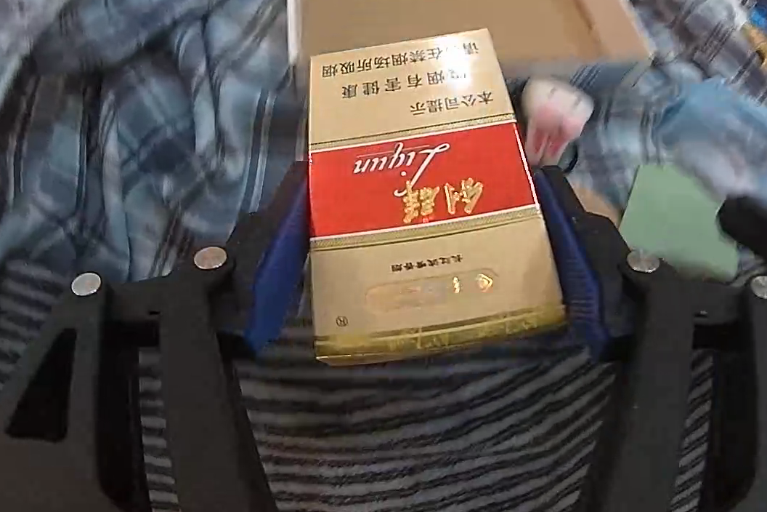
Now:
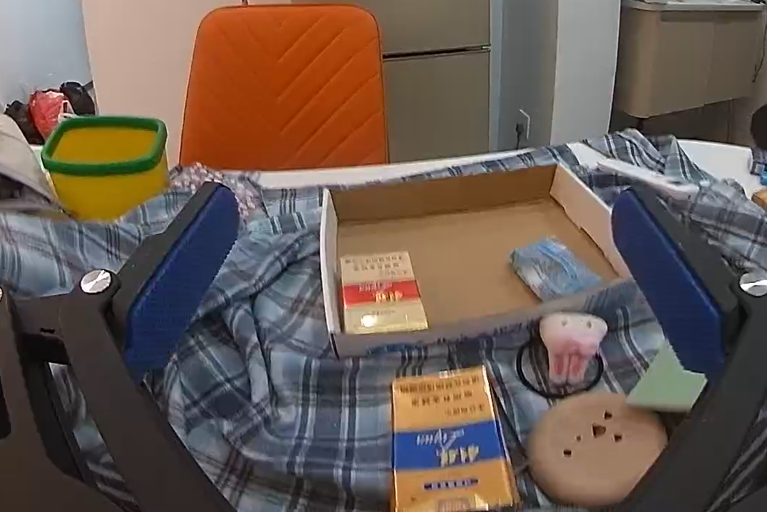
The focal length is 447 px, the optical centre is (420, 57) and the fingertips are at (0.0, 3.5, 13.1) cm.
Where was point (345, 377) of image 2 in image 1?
[301, 118]
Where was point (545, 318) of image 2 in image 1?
[531, 83]
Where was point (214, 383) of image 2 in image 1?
[154, 127]
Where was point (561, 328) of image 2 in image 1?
[547, 99]
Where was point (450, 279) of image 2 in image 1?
[429, 15]
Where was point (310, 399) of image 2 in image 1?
[261, 146]
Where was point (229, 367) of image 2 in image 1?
[171, 106]
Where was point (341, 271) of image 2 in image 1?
out of view
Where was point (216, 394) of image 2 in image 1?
[156, 142]
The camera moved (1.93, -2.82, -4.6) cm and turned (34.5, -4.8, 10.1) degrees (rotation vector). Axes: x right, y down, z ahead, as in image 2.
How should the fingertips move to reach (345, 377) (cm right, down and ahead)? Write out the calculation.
Match in image 1: (301, 118)
Lens distortion: too large to triangulate
Depth by eye ≈ 22.3 cm
Right of the camera ≈ -4.7 cm
Down from the camera ≈ 19.9 cm
From the fingertips = (right, down, depth) - fingertips = (-4.7, 19.9, 22.3) - (0.0, 3.5, 13.1) = (-4.7, 16.4, 9.2) cm
Would closing now pinch that exact spot? no
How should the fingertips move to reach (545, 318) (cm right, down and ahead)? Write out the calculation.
Match in image 1: (531, 83)
Lens distortion: too large to triangulate
Depth by eye ≈ 25.1 cm
Right of the camera ≈ 8.3 cm
Down from the camera ≈ 17.3 cm
From the fingertips = (right, down, depth) - fingertips = (8.3, 17.3, 25.1) - (0.0, 3.5, 13.1) = (8.3, 13.8, 12.0) cm
Would closing now pinch that exact spot? no
